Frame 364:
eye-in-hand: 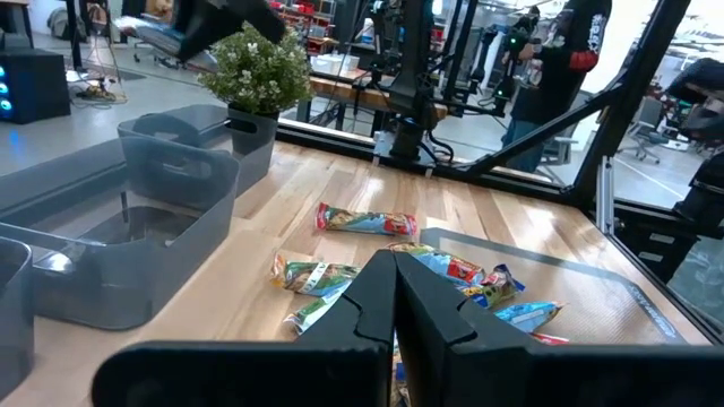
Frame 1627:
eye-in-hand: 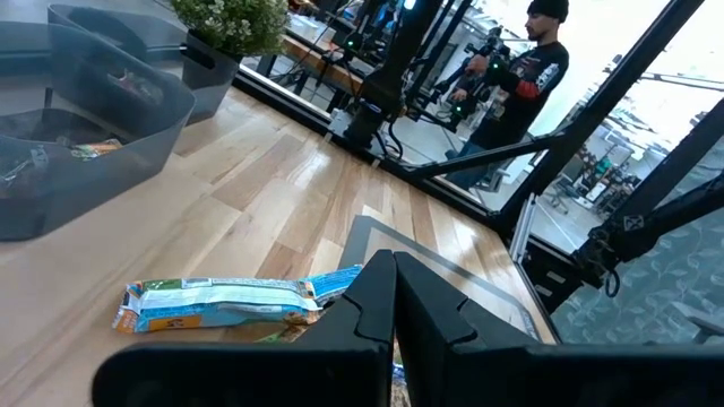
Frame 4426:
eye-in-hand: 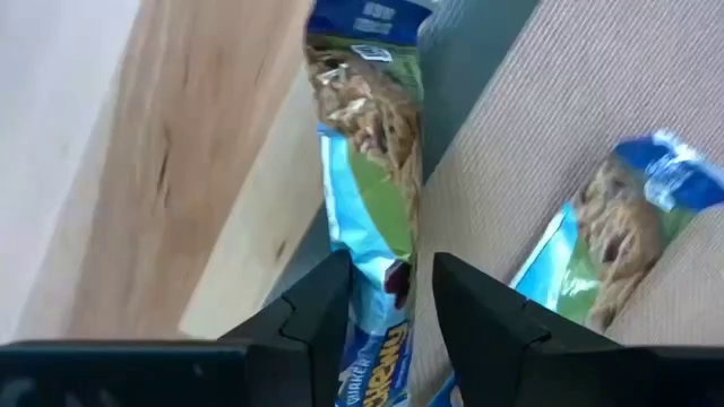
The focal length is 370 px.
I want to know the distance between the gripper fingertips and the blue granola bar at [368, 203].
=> ~0.028m
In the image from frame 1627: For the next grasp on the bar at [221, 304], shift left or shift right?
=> left
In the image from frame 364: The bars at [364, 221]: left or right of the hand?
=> left
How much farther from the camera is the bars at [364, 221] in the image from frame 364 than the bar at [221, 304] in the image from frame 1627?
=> 0.234m
